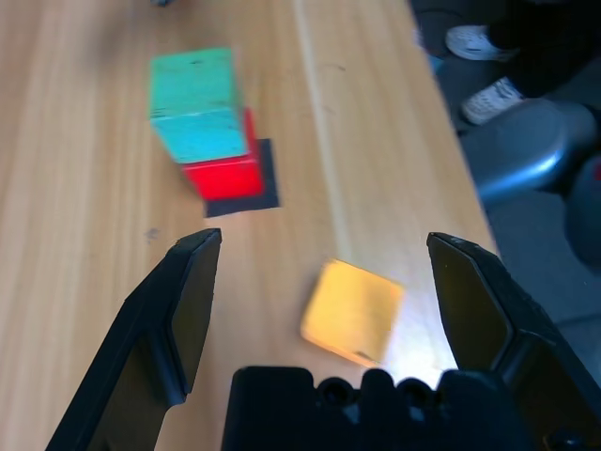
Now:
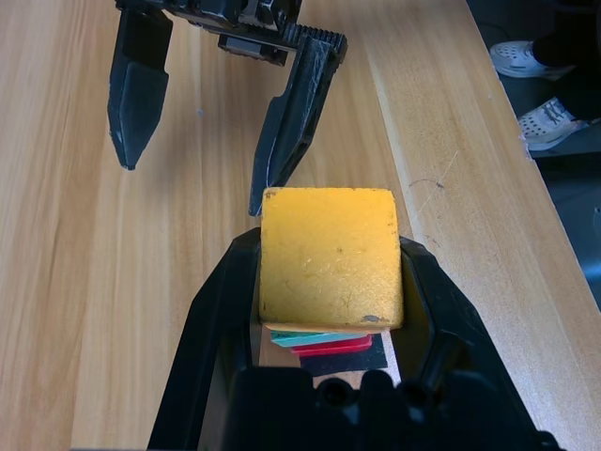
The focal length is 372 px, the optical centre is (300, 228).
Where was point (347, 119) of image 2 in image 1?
[265, 19]
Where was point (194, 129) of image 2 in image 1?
[126, 27]
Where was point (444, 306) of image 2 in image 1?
on the gripper
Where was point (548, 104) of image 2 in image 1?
[499, 83]
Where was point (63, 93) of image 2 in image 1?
out of view
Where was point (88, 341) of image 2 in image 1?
[9, 197]
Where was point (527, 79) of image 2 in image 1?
[480, 61]
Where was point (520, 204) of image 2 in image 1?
[409, 81]
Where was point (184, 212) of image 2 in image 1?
[110, 93]
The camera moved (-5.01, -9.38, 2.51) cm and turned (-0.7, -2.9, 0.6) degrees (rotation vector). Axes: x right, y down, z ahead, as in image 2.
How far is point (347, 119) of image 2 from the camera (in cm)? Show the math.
In image 1: (265, 19)
Lens distortion: small
Without the rotation = (265, 19) rotated by (0.7, 2.9, -0.6) degrees = (282, 14)
Parallax in y = 14 - 119 = -105 px
Pixels from centre = 14 - 228 = -214 px
Depth = (focal length × move down - pixels from centre × move ahead) / parallax = (372 × (-9.38) - (-214) × 2.51) / (-105) = (-3489.36 - (-537.14)) / (-105) = -2952.22 / (-105) = 28.1 cm
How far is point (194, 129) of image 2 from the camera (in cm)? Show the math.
In image 1: (126, 27)
Lens distortion: small
Without the rotation = (126, 27) rotated by (0.7, 2.9, -0.6) degrees = (145, 27)
Parallax in y = 27 - 129 = -102 px
Pixels from centre = 27 - 228 = -201 px
Depth = (focal length × move down - pixels from centre × move ahead) / parallax = (372 × (-9.38) - (-201) × 2.51) / (-102) = (-3489.36 - (-504.51)) / (-102) = -2984.85 / (-102) = 29.3 cm
